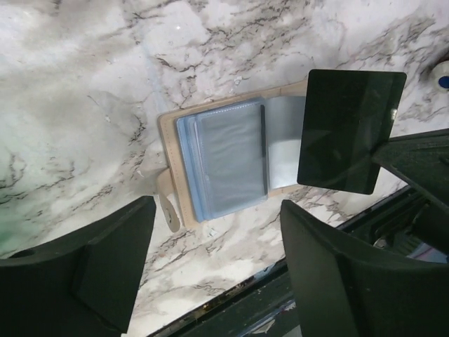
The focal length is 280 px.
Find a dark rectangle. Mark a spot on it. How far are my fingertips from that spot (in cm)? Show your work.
Where the fingertips would meet: at (214, 206), depth ≈ 14.9 cm
Dark rectangle: at (351, 130), depth ≈ 17.8 cm
Ahead = object depth - fingertip depth = 17.8 - 14.9 = 2.9 cm
Right of the fingertips ≈ 8.8 cm
Down from the fingertips ≈ -4.6 cm
Distance = √(ahead² + right² + down²) = √(2.9² + 8.8² + (-4.6)²) = 10.3 cm
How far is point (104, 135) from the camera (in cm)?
18.4
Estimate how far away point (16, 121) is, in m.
0.160
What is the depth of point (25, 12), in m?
0.143
